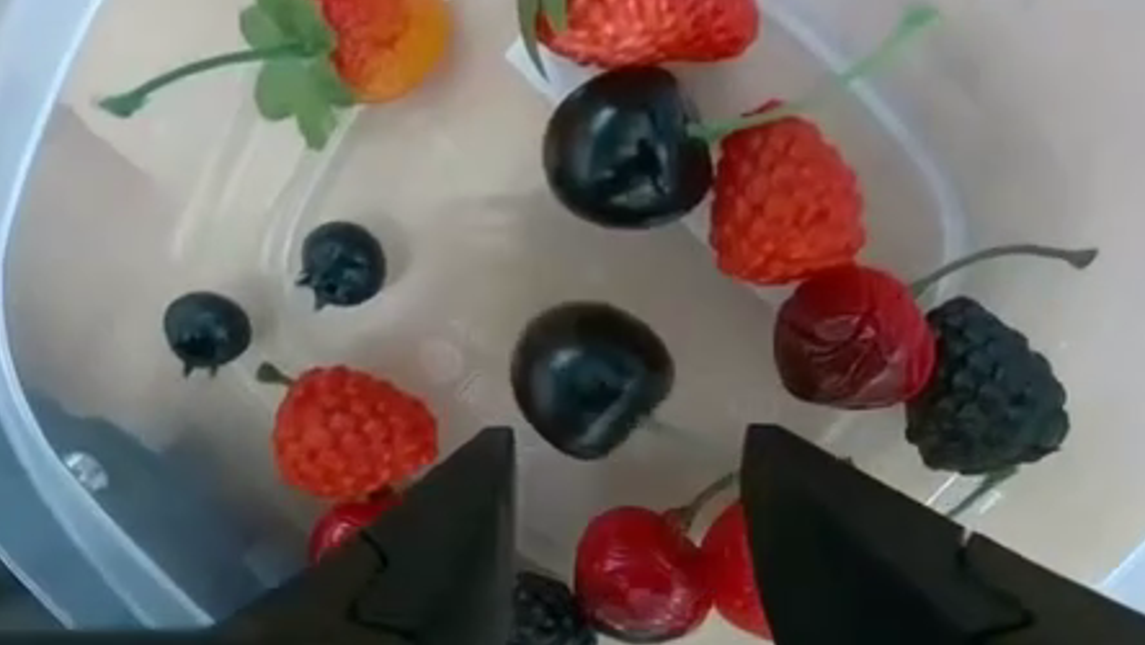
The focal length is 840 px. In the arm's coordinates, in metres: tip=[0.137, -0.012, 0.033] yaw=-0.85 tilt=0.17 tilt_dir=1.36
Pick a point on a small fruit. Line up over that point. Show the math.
Small fruit: at (589, 372)
Going straight down, the gripper lands at: (614, 401)
Offset right in the picture ≈ -0.005 m
Offset up in the picture ≈ 0.005 m
Picture right, in the arm's axes = (cos(yaw), sin(yaw)) = (cos(-0.85), sin(-0.85)) = (0.660, -0.751)
Picture up, in the arm's axes = (-sin(yaw), cos(yaw)) = (0.751, 0.660)
Move = offset right * picture right + offset up * picture up = -0.005 * (0.660, -0.751) + 0.005 * (0.751, 0.660) = (0.000, 0.007) m
Target = tip + move = (0.137, -0.012) + (0.000, 0.007) = (0.137, -0.005) m
Length of the move = sqrt(0.000^2 + 0.007^2) = 0.007 m
Lined up before moving (within 0.02 m)? 0.007 < 0.02, so yes
